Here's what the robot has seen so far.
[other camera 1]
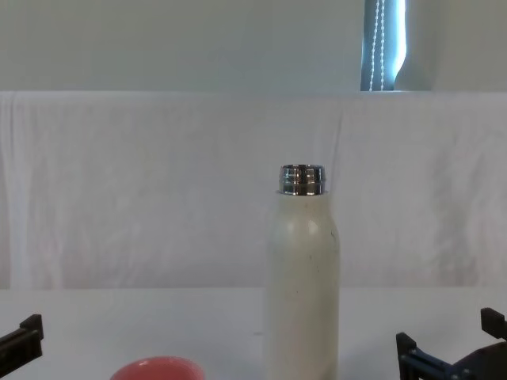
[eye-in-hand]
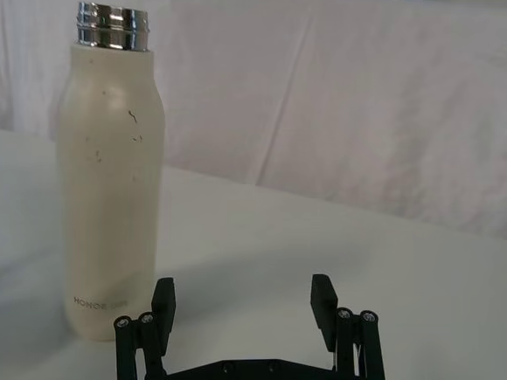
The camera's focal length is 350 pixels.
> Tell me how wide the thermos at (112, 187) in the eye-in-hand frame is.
about 6.2 centimetres
